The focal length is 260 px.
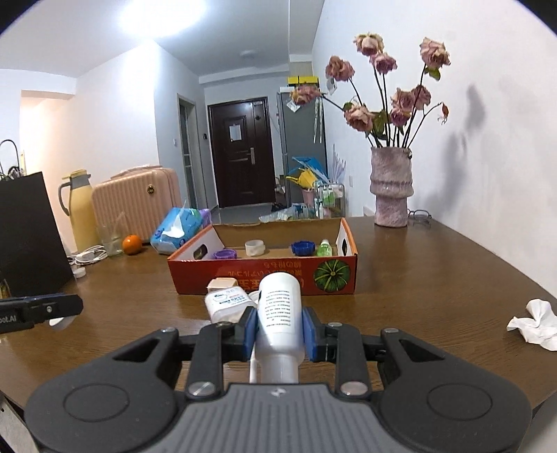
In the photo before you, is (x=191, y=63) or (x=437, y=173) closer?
(x=437, y=173)

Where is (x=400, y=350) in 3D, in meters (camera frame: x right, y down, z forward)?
(0.039, 0.032, 0.073)

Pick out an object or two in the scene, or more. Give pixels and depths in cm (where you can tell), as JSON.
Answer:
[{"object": "crumpled tissue", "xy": [534, 324]}, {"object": "white ring", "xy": [255, 247]}, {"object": "white tube-shaped bottle", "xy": [279, 313], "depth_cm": 13.1}, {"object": "blue lid", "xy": [303, 248], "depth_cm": 57.0}, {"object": "purple lid", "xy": [224, 254]}, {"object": "green bottle", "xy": [324, 249], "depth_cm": 52.7}]

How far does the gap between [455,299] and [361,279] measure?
0.580ft

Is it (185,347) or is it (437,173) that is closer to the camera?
(185,347)

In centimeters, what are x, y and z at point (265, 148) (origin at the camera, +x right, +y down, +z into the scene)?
(-27.2, -196.2, 467.0)

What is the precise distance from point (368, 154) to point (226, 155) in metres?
3.792

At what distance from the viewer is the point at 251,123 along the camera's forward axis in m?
4.492

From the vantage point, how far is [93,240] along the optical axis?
2.578 ft

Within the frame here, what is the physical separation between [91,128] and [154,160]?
1.141 meters

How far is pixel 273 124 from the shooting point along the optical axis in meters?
4.497

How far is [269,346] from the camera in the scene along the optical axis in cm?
11.5

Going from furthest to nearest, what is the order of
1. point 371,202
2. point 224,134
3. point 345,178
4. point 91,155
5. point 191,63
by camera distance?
point 224,134, point 191,63, point 91,155, point 345,178, point 371,202

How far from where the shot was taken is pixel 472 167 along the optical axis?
0.533 metres

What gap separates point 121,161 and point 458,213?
332.5cm

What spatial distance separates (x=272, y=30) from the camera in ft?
8.050

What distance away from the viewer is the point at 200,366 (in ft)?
0.217

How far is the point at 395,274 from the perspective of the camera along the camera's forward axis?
18.14 inches
